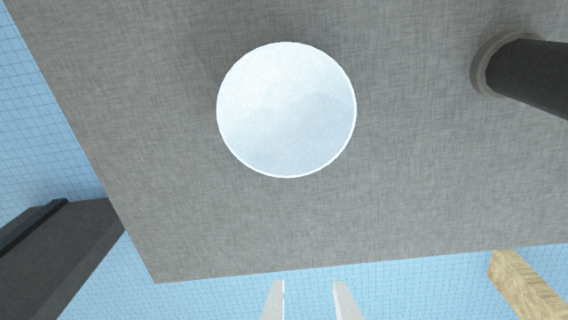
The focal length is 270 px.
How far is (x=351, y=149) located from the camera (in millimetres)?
448

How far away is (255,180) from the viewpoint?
477 millimetres

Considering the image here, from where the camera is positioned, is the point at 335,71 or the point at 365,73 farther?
the point at 365,73

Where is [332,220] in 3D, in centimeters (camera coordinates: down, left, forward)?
(11.2, -9.1, 51.4)

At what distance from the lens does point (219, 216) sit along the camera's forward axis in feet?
1.69

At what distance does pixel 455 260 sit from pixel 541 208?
150.1cm

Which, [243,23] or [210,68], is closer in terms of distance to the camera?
[243,23]

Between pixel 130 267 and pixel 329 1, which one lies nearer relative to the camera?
pixel 329 1

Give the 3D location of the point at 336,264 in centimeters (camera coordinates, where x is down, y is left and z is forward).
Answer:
(21.5, -10.9, 56.6)

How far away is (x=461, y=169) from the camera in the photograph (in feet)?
1.51

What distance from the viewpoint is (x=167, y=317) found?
2.05 m

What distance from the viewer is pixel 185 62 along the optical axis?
1.281 feet

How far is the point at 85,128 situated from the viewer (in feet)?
1.44

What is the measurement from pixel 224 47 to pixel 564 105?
383 mm

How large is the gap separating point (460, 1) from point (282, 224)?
1.416ft

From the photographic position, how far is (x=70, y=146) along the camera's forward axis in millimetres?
1421

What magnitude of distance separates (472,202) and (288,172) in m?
0.34

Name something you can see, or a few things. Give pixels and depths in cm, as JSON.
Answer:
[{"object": "bowl", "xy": [286, 109], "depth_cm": 41.5}]
